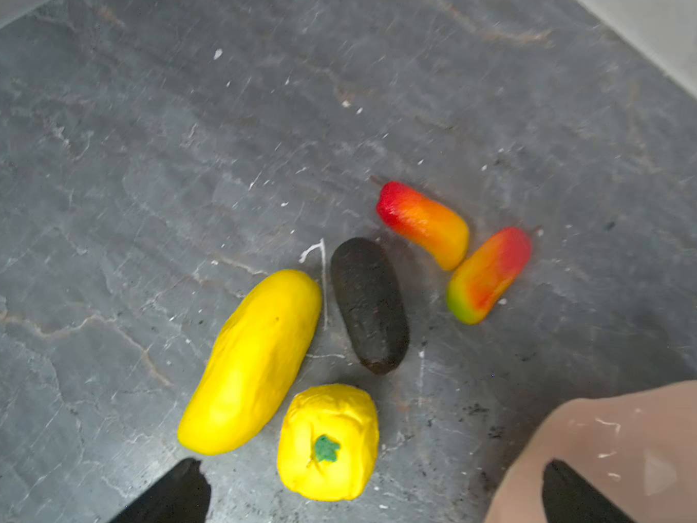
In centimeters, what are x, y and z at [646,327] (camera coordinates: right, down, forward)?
(24.4, 5.1, 26.0)

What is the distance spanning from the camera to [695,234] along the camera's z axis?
11.08 inches

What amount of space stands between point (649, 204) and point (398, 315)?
25.7 centimetres

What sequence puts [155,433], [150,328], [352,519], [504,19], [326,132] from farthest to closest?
[504,19] > [326,132] > [150,328] > [155,433] > [352,519]

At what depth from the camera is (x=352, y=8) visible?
1.167 feet

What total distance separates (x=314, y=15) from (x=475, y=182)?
223 millimetres

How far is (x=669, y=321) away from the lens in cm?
26.1

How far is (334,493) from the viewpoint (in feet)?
0.62

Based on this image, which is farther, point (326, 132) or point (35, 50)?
point (35, 50)

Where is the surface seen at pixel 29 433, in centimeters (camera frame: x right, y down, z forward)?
(-22.2, 11.4, 25.9)

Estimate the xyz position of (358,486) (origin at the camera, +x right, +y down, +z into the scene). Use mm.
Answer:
(6, 117, 189)

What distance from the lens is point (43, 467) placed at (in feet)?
0.83

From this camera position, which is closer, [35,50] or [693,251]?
[693,251]

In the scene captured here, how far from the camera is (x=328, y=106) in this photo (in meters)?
0.33

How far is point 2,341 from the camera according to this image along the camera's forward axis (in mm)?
278

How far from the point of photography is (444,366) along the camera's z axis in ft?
0.85

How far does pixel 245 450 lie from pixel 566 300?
270 millimetres

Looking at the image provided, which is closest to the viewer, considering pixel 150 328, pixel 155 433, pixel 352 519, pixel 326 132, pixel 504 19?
pixel 352 519

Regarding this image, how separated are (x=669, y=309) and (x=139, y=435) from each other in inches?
16.59

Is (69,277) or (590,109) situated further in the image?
(590,109)

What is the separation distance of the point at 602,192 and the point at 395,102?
20.3cm

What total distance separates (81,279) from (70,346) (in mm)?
48

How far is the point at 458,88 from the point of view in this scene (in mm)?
327
